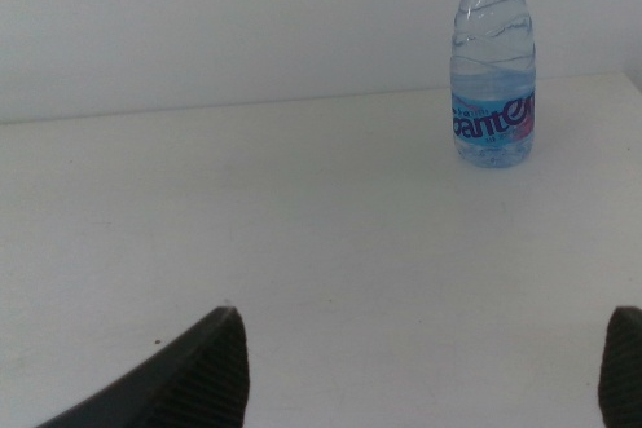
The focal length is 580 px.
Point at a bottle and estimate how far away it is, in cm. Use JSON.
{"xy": [492, 45], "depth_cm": 41.9}
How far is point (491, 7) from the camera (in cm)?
41.1
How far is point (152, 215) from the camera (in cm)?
45.7
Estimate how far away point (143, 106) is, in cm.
63.7
